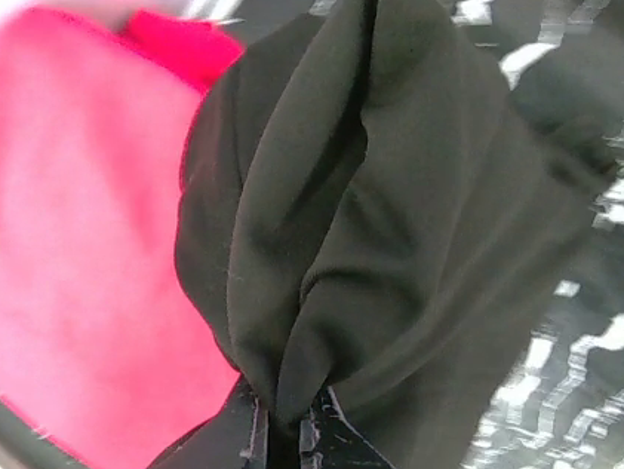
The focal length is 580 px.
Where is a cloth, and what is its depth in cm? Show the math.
Pixel: (43, 275)
Endpoints: (69, 451), (75, 16)
Span in pixels = √((75 − 69)² + (451 − 16)²) = 435 px
Actual span ≈ 22.7 cm
Depth = focal length × actual span ÷ span in pixels = 580 × 22.7 ÷ 435 = 30.3 cm
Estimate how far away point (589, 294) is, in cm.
32.3
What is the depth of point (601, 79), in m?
0.305
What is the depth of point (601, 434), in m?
0.334
